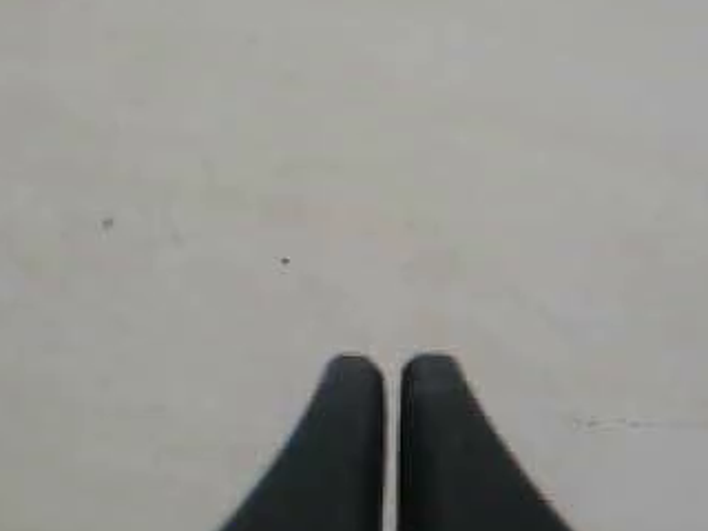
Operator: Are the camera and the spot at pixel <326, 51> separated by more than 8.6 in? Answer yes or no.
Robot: Yes
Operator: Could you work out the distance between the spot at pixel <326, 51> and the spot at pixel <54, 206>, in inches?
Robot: About 6 in
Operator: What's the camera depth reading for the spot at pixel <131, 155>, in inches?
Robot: About 16 in
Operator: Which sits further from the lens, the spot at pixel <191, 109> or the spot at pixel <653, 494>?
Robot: The spot at pixel <191, 109>
